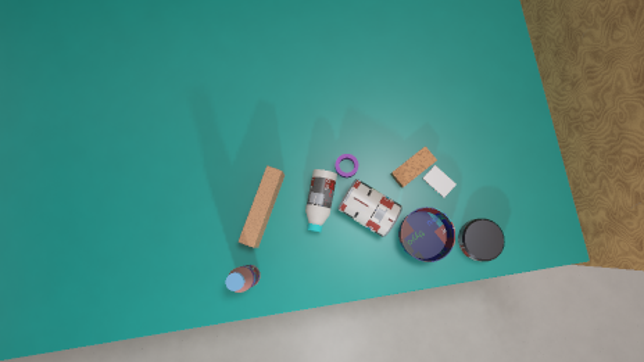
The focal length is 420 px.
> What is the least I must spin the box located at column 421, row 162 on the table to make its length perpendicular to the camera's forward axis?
~38 deg.
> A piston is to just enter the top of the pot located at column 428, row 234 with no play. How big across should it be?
~102mm.
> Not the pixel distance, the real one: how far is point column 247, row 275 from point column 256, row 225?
~103mm.
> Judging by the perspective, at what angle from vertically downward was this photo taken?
~8 deg.
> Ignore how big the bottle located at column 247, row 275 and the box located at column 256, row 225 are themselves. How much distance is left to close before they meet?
~37mm.
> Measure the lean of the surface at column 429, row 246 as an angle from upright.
~90 deg.
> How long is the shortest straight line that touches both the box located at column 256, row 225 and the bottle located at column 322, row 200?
~58mm.
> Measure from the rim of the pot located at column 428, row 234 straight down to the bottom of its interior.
~45mm.
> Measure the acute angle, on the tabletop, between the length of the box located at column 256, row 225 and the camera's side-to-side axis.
~71 deg.
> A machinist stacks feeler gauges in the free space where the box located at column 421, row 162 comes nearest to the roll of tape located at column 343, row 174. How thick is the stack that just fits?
~69mm.
